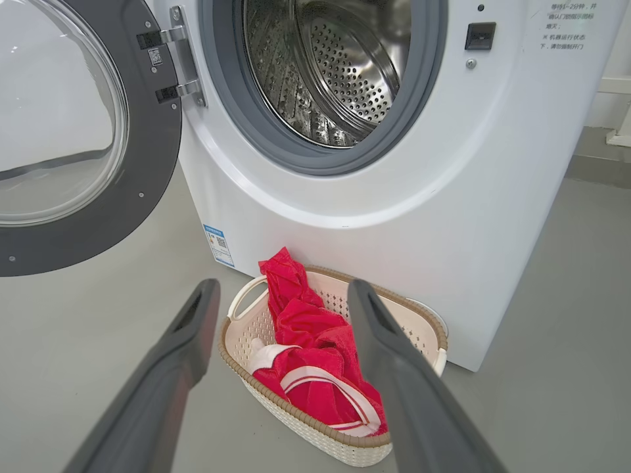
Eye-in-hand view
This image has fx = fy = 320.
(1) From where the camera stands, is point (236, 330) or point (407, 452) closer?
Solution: point (407, 452)
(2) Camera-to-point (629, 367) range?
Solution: 558 millimetres
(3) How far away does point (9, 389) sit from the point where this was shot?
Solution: 568 millimetres
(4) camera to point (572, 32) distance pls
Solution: 281 millimetres
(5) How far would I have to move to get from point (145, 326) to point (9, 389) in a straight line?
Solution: 303 millimetres
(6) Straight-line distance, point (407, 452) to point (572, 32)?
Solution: 347 millimetres
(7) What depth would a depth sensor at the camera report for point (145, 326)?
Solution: 686 millimetres
